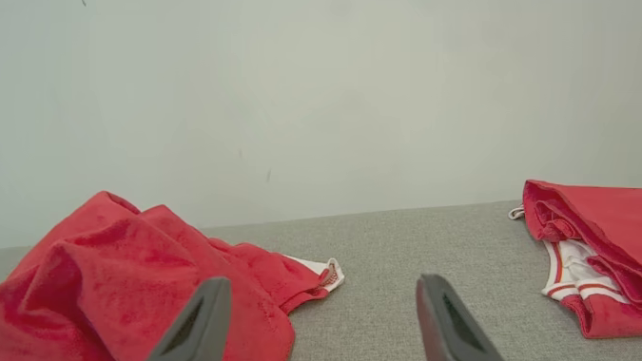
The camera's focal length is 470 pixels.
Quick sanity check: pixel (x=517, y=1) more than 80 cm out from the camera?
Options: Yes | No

No

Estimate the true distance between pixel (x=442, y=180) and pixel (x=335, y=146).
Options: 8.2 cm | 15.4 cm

15.4 cm

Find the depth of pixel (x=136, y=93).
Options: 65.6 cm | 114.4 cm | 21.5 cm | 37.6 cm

65.6 cm

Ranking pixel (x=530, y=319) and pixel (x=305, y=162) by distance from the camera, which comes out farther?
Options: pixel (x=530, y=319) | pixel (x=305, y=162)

pixel (x=305, y=162)

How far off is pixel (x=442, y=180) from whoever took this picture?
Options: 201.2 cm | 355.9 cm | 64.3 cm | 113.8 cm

64.3 cm

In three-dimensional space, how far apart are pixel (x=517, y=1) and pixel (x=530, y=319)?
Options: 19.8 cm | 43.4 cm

43.4 cm

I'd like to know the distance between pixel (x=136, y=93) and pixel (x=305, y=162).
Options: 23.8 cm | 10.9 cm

23.8 cm

